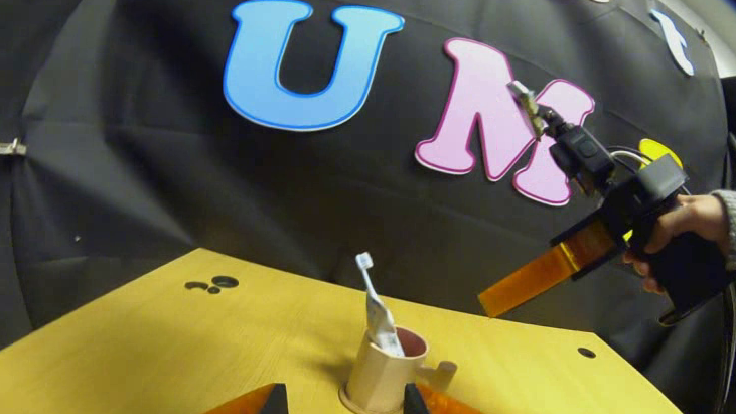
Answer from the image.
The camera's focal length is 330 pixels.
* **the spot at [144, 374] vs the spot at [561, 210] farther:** the spot at [561, 210]
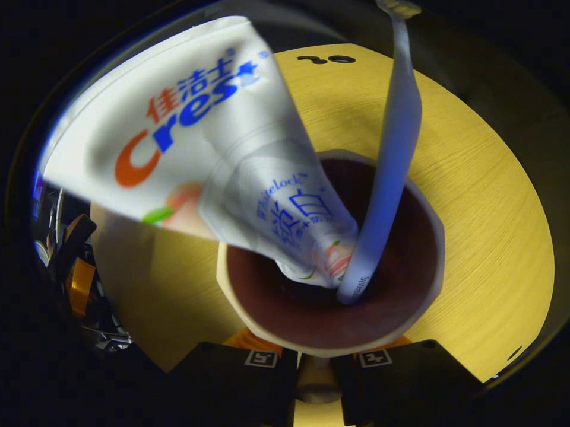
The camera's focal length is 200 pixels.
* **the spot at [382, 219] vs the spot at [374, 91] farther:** the spot at [374, 91]
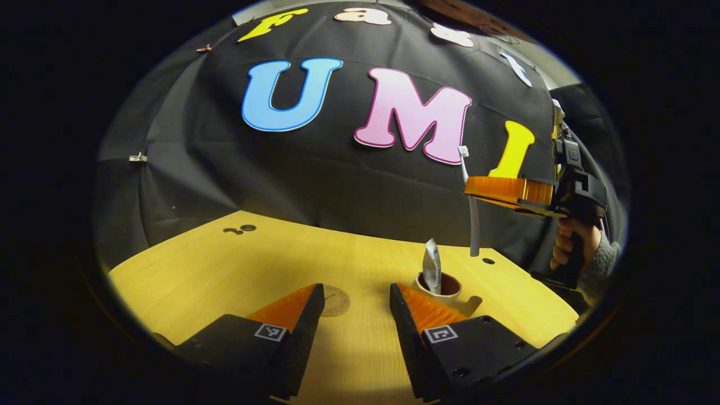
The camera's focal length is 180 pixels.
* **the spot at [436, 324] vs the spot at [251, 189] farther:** the spot at [251, 189]
